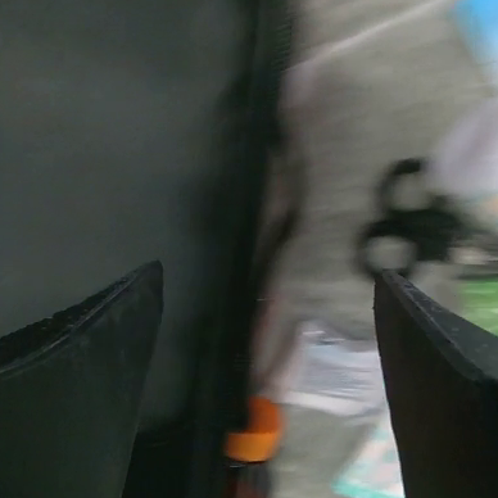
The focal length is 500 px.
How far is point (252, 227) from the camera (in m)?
0.234
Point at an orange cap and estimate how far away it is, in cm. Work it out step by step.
Position in the image: (252, 446)
Opposite edges: (243, 461), (271, 403)
Apparent size = sqrt((271 - 243)^2 + (461 - 403)^2) = 64 px
True size: about 2.9 cm
Distance = focal length * true size / apparent size = 500 * 2.9 / 64 = 22.7 cm
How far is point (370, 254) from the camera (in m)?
0.242
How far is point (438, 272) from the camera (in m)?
0.246
